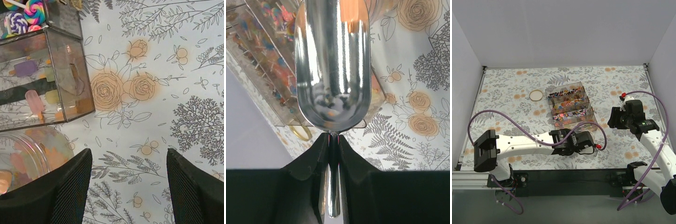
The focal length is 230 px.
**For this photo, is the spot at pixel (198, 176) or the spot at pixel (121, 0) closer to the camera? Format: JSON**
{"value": "spot at pixel (198, 176)"}

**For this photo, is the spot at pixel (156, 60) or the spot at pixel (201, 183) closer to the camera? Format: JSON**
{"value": "spot at pixel (201, 183)"}

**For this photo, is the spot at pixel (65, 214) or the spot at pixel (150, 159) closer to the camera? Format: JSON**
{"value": "spot at pixel (65, 214)"}

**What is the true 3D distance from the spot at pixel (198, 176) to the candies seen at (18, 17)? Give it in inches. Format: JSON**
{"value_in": 10.1}

